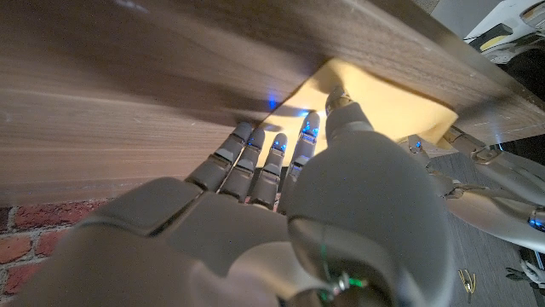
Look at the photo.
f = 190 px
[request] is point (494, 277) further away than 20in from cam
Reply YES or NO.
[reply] YES
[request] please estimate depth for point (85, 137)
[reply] The depth is 13.4cm.
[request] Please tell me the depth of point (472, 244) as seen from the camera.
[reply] 136.9cm from the camera.
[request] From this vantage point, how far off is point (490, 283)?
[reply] Close to 134.4cm.
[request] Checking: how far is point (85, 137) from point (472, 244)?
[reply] The distance is about 206.5cm.
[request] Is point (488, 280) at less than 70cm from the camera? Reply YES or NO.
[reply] NO
